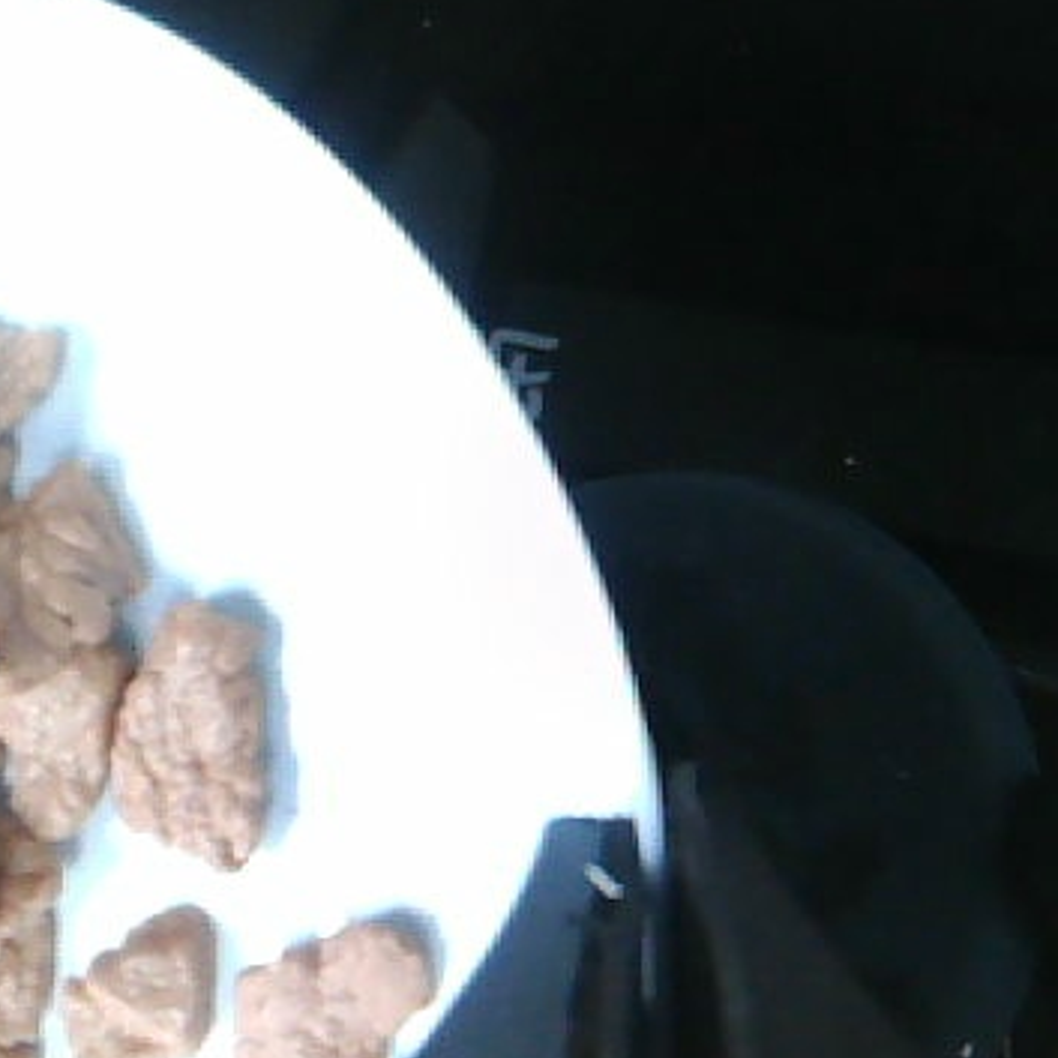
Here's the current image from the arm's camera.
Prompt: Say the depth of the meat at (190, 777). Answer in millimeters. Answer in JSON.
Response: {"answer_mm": 140}

